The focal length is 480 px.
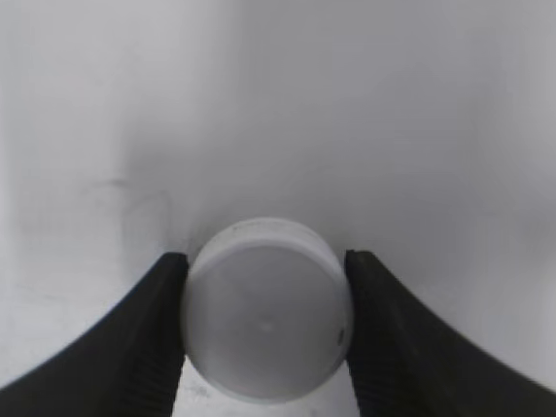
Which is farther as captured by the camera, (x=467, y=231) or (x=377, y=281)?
(x=467, y=231)

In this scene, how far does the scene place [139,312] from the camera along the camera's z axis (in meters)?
0.089

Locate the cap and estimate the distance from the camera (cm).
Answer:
[265, 310], 10.3 cm

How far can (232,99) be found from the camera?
0.369 feet

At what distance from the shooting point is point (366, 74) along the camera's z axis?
0.111 meters

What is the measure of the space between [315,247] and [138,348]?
0.043 meters

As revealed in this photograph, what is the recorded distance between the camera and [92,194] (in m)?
0.120

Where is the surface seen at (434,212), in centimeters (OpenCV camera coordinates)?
(4.0, 0.1, 12.1)

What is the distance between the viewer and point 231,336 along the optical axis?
0.343ft

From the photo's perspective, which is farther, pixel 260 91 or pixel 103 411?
pixel 260 91

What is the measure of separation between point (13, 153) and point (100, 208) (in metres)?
0.024

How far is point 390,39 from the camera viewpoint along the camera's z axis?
0.108m

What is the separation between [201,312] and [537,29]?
0.321ft

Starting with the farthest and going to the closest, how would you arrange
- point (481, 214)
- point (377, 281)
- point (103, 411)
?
point (481, 214), point (377, 281), point (103, 411)

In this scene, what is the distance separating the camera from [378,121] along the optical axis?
114 mm

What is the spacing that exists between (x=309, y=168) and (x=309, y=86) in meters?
0.020

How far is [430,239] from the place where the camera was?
0.124m

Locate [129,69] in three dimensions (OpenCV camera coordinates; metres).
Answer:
(-0.035, -0.033, 0.110)
